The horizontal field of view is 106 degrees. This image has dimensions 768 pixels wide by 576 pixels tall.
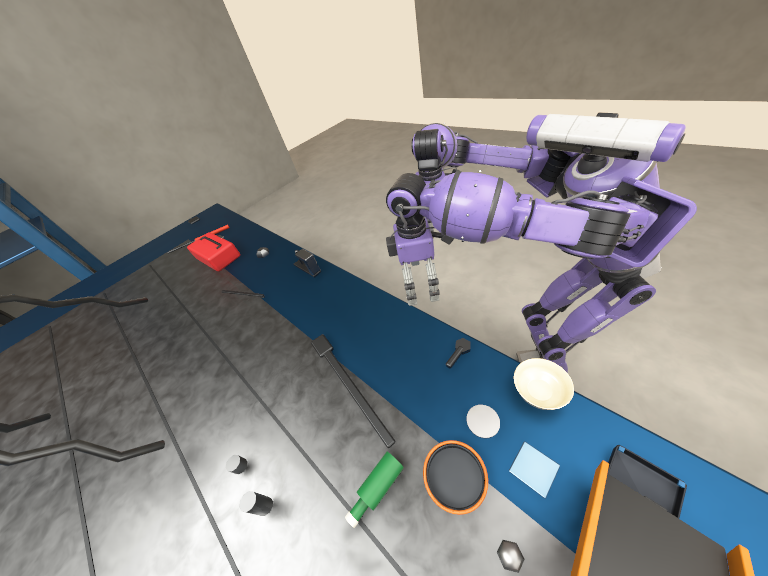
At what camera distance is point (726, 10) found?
3126 millimetres

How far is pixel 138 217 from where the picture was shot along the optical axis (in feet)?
10.904

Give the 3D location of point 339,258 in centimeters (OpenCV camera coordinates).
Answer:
(-45.1, -29.9, 295.5)

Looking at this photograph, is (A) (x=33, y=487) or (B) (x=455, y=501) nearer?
(B) (x=455, y=501)

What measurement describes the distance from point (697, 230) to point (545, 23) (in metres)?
3.787

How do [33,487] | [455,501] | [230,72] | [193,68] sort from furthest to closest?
[230,72] → [193,68] → [33,487] → [455,501]

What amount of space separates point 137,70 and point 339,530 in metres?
4.207

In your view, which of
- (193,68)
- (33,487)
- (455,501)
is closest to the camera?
(455,501)

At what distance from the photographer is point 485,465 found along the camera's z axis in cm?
75.9

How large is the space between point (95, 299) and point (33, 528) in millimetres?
777

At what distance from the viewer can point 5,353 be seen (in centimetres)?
149.5

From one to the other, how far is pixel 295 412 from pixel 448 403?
19.50 inches

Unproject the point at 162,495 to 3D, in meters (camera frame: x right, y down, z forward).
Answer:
(-0.657, 0.616, 0.864)

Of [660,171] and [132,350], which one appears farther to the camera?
[660,171]

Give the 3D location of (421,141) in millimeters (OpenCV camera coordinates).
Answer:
(94, -367, 731)

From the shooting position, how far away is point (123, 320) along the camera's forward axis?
148.2 centimetres

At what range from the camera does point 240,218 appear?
6.601 feet

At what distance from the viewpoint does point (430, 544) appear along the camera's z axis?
67.1 cm

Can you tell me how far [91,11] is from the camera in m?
2.551

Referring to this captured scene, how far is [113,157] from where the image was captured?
2993 mm

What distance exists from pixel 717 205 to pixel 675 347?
161.7cm

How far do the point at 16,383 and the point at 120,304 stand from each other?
61.1cm

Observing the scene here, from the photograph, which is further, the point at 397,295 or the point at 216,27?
the point at 216,27
